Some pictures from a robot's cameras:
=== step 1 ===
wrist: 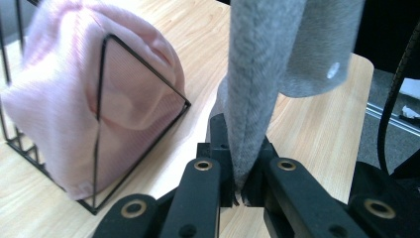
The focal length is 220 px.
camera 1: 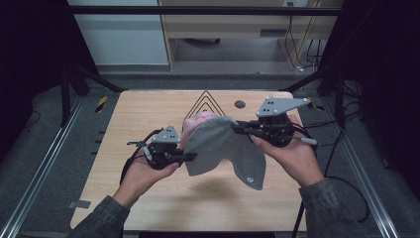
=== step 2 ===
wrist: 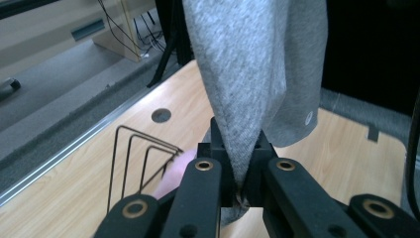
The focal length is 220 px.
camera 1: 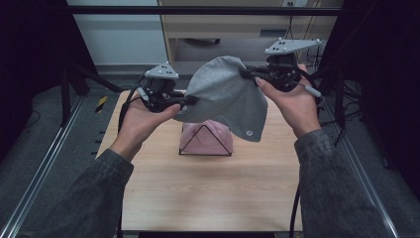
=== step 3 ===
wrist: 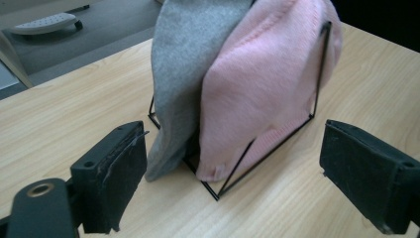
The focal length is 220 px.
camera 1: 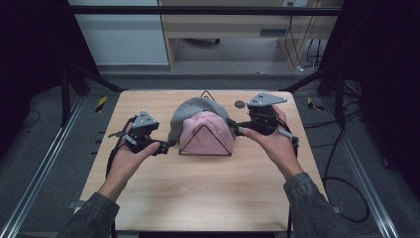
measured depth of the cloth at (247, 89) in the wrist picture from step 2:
79 millimetres.
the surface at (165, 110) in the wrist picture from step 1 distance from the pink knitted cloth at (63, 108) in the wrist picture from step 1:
162 millimetres.
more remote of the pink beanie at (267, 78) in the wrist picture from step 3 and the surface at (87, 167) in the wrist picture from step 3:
The pink beanie at (267, 78) in the wrist picture from step 3.
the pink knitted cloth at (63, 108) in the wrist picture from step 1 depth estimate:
142 millimetres.
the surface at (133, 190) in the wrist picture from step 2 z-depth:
412 millimetres.
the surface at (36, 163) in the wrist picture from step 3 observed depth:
275 millimetres.
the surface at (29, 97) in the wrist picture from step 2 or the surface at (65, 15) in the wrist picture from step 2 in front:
The surface at (65, 15) in the wrist picture from step 2.
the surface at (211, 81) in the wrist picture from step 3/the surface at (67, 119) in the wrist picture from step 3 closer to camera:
The surface at (211, 81) in the wrist picture from step 3.
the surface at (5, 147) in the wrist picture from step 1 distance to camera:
279 millimetres.
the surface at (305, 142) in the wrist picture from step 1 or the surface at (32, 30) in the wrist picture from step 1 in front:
The surface at (32, 30) in the wrist picture from step 1.
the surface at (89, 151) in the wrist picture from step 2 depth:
471 millimetres.
